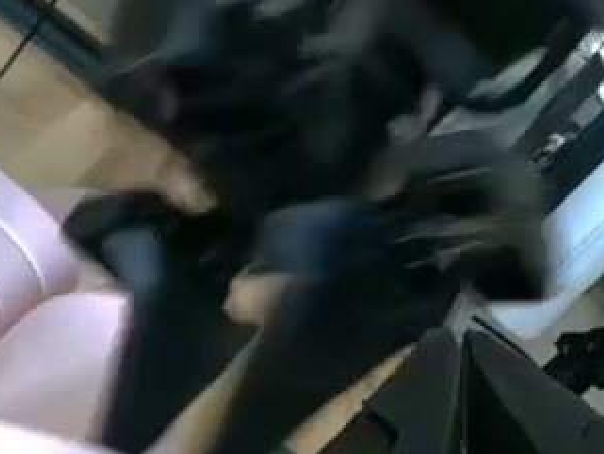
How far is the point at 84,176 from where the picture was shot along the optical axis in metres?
0.57

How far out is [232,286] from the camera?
20.2cm

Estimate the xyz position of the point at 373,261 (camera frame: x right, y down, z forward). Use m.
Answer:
(0.019, 0.009, 0.173)

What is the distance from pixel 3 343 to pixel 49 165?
9.89 inches

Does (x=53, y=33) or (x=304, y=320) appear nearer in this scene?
(x=304, y=320)

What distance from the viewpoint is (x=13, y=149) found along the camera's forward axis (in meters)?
0.53

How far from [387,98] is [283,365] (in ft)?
0.27

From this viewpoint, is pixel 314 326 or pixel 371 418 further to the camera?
pixel 314 326

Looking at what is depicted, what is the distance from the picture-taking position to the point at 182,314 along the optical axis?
7.72 inches

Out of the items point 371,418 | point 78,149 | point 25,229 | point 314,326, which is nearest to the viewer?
point 371,418

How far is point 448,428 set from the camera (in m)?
0.07

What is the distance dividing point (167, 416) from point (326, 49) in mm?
111

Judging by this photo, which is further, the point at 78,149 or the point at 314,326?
the point at 78,149

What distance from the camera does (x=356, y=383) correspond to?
0.556ft

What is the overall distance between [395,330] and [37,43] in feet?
2.12

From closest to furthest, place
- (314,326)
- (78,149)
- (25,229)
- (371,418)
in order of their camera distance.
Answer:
(371,418) → (314,326) → (25,229) → (78,149)

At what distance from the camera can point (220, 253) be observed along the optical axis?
0.20 m

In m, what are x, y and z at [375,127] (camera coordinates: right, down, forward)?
(0.022, -0.029, 0.194)

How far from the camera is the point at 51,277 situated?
14.34 inches

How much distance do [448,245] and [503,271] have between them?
0.065 feet

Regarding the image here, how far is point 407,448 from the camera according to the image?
0.210ft

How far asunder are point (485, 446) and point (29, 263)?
31.7 centimetres

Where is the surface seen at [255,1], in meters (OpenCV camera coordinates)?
(-0.012, -0.062, 0.188)
